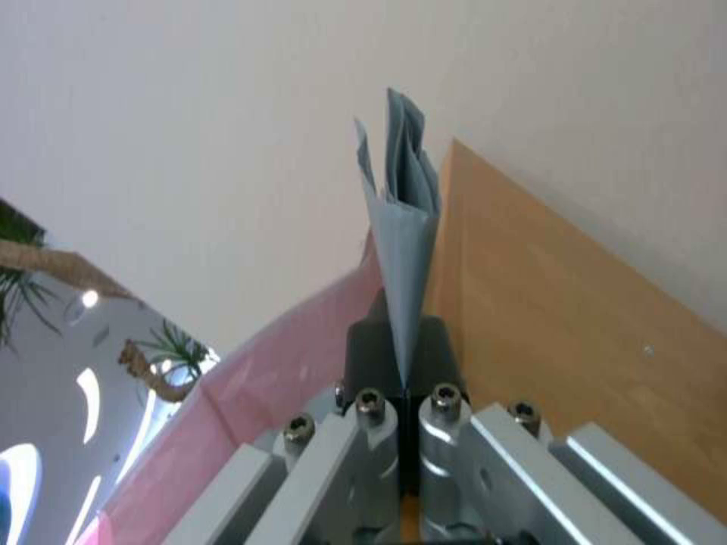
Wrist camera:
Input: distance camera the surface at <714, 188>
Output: 350 mm
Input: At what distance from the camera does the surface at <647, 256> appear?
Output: 384 mm
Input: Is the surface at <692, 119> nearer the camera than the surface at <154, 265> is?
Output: yes
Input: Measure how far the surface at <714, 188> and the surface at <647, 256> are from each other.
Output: 70 mm
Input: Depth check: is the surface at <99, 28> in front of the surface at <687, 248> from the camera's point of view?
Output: no
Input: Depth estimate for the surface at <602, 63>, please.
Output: 335 mm
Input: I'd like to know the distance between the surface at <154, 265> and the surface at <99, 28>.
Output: 235 mm
